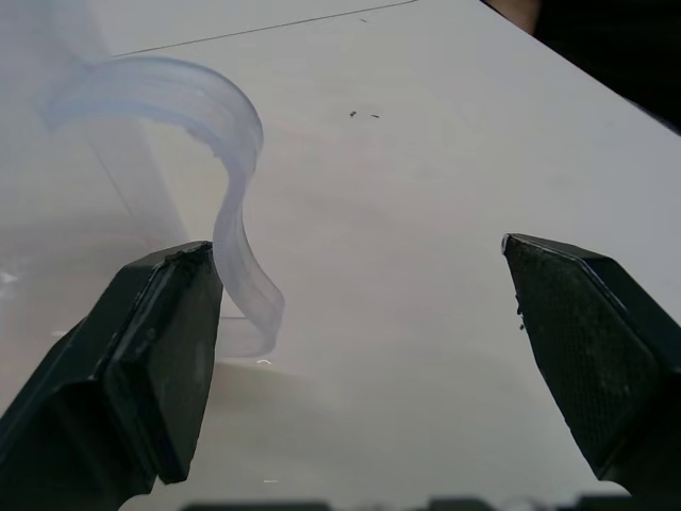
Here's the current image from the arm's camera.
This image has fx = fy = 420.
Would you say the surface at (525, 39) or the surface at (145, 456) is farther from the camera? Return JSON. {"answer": "surface at (525, 39)"}
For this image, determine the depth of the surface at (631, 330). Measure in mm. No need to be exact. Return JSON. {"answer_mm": 61}
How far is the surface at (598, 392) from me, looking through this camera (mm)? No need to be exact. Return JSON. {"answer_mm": 67}
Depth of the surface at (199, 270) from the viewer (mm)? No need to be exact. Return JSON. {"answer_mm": 80}
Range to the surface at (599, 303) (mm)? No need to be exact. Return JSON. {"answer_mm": 66}
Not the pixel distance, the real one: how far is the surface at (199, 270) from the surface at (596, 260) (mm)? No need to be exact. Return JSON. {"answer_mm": 72}
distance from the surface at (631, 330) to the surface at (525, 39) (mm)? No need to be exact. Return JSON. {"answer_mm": 288}
